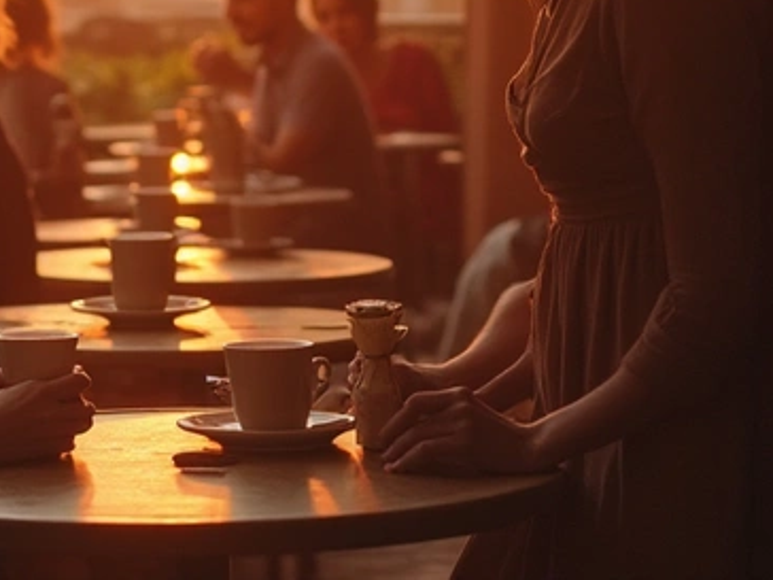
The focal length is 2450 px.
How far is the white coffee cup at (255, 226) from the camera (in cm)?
619.3
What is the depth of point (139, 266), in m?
4.555
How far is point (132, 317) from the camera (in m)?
4.523
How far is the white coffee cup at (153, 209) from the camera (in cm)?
597.7
